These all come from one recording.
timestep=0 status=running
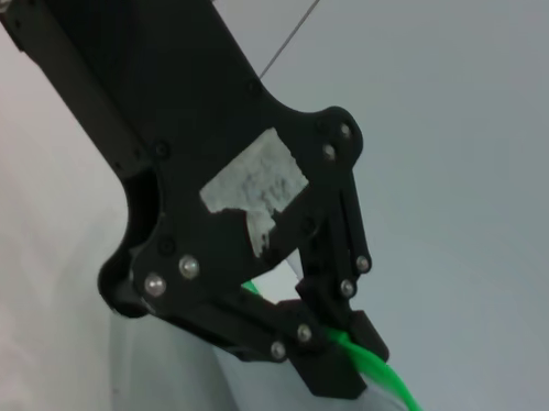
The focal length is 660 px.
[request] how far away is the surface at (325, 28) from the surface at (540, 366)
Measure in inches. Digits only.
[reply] 12.2
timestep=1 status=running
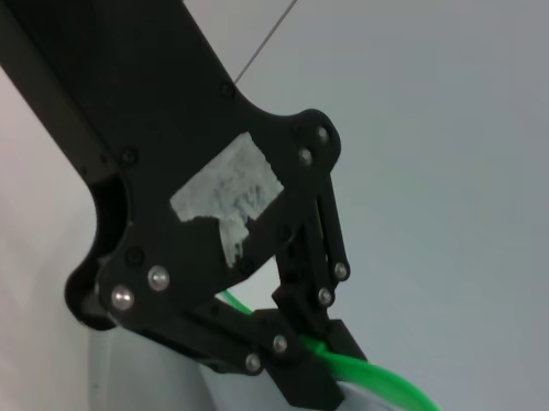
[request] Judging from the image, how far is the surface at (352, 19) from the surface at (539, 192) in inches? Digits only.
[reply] 7.5
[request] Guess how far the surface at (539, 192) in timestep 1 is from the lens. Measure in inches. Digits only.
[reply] 16.1
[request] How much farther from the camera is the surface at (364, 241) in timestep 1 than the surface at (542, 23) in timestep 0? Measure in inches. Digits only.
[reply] 3.1
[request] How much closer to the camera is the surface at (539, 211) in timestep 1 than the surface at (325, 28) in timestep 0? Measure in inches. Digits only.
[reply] 5.5
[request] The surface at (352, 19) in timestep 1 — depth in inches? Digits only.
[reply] 19.6
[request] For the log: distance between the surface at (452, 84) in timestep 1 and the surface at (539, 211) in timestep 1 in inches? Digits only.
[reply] 4.1
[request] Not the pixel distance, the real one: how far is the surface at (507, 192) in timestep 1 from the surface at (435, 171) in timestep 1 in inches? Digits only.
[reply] 2.1
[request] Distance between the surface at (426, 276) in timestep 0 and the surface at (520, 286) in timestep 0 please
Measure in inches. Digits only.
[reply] 2.7
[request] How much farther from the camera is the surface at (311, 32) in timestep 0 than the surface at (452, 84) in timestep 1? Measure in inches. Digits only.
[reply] 4.5
